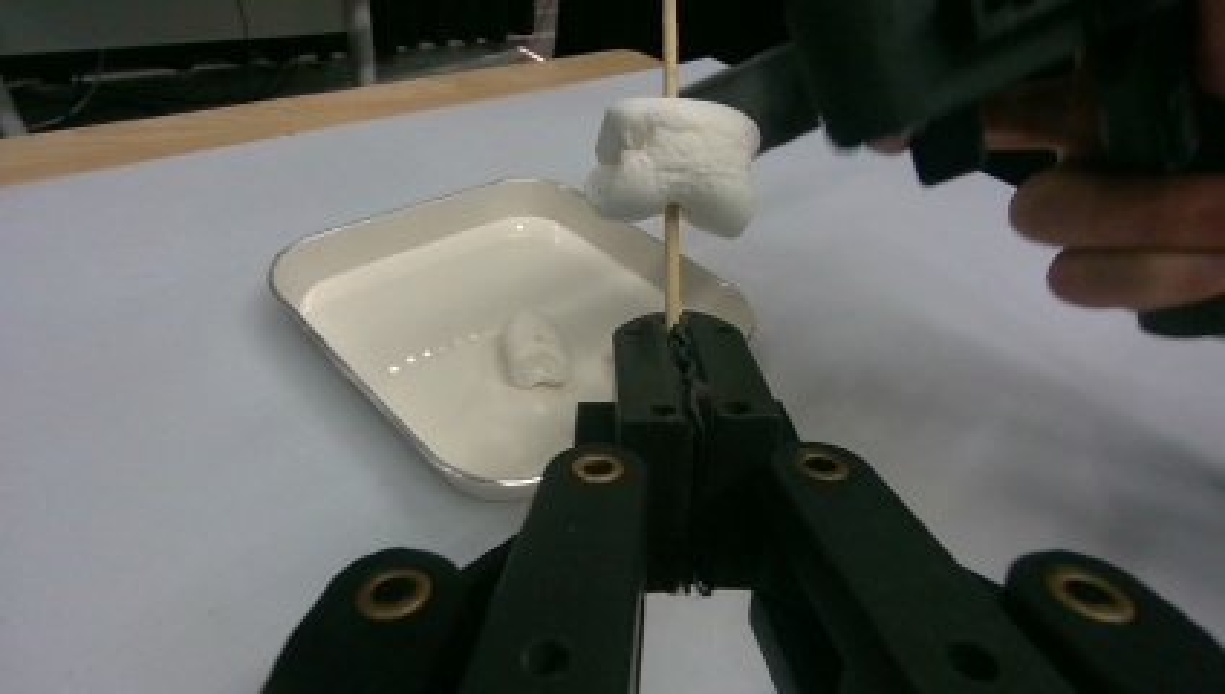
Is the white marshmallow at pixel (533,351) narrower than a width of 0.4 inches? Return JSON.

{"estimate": false}

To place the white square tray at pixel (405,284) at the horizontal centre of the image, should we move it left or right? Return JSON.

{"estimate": "right"}

